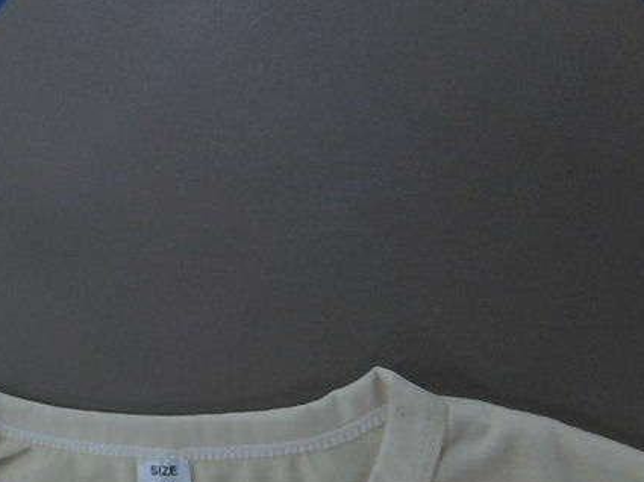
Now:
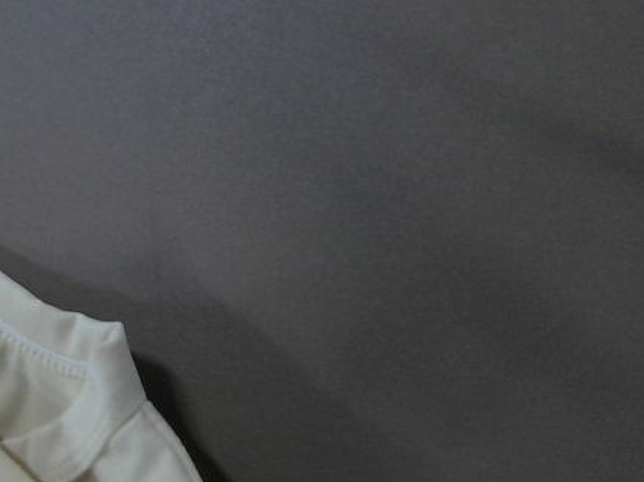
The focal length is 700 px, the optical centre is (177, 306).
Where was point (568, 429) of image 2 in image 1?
out of view
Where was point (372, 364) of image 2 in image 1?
out of view
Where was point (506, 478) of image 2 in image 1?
out of view
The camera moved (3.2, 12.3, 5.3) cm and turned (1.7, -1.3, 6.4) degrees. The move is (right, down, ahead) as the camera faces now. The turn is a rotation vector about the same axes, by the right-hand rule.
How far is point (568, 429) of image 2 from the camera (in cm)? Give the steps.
Same point in image 1: out of view, so can't triangulate
Depth ≈ 15.8 cm
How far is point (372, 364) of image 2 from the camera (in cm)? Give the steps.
Same point in image 1: out of view, so can't triangulate
Depth ≈ 17.3 cm
